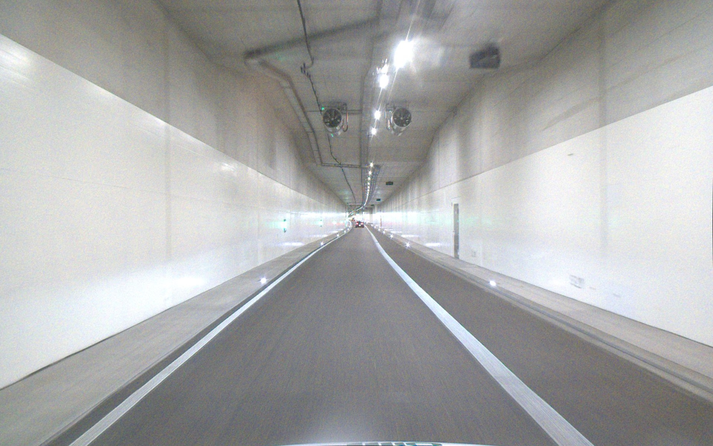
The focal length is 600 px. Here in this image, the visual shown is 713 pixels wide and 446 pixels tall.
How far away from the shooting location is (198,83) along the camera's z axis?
491 inches

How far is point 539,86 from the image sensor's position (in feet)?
45.0

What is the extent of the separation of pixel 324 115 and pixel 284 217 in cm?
573

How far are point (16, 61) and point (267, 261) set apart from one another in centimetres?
1608

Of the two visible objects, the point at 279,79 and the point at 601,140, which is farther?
the point at 279,79

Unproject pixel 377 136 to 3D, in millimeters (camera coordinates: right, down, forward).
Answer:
(785, -4231, 32276)

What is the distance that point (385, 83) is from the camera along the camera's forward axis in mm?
20553

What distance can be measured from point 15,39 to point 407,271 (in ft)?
45.8

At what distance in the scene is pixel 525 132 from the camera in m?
14.9

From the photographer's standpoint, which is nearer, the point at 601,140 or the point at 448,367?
the point at 448,367

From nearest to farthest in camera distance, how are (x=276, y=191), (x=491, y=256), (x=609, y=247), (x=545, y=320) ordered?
(x=545, y=320) → (x=609, y=247) → (x=491, y=256) → (x=276, y=191)

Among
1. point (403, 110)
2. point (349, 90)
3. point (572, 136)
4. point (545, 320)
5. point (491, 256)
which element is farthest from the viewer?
point (403, 110)

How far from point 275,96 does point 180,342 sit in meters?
15.2

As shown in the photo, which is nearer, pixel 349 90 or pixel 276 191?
pixel 349 90

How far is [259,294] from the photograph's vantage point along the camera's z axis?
13.0m

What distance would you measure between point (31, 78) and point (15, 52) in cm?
34

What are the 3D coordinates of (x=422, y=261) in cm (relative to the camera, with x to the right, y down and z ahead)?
(229, 153, 2282)

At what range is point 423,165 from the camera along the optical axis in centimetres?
3733

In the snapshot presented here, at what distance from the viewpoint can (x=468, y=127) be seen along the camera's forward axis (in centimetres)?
2218

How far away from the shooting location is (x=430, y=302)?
11.3 meters

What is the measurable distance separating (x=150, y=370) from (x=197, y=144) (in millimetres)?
6641

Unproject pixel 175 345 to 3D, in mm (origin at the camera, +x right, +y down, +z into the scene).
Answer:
(-2345, 1506, 7528)

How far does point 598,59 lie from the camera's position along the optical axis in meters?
10.4
